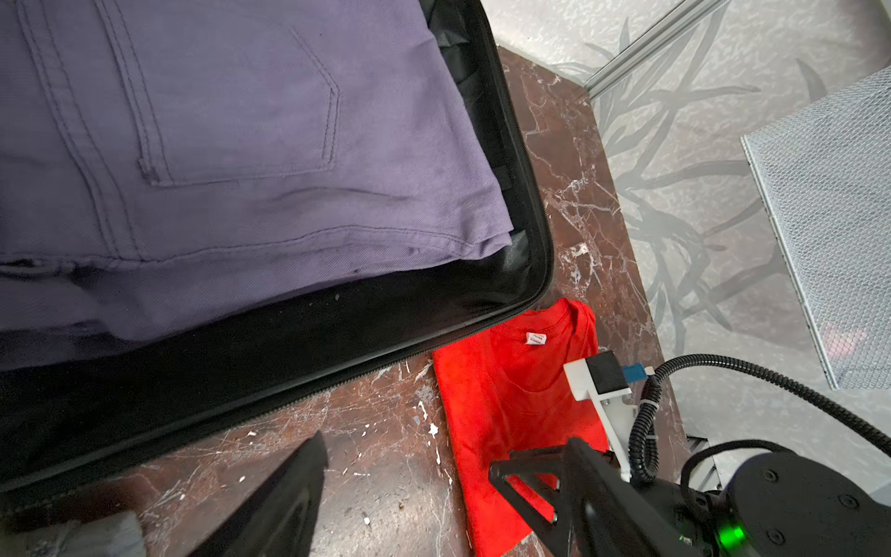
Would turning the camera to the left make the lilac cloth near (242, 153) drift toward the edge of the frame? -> no
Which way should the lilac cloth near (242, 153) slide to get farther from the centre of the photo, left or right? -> left
